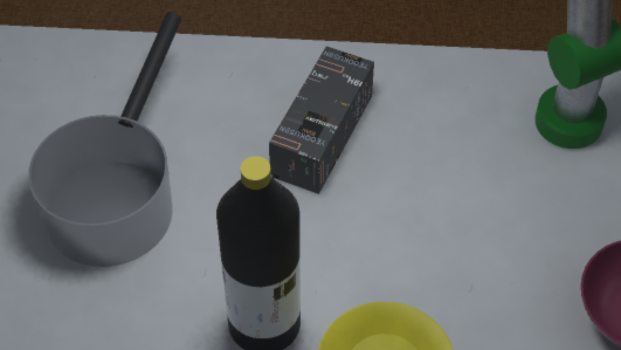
Q: How far is the bottle at (x=260, y=260) away from the pot at (x=107, y=177), in metres? Roughly is fine. Digits only.
A: 0.4
Q: Does the pot at (x=107, y=177) or the bottle at (x=260, y=260) sit farther from the camera?
A: pot
Q: The spot at pixel (x=515, y=226) — depth, in metres? Roughly is fine. Digits only.
A: 1.5
Q: what depth is the spot at pixel (x=237, y=116) at
(Unit: metres) Roughly is fine. Digits only.
A: 1.6
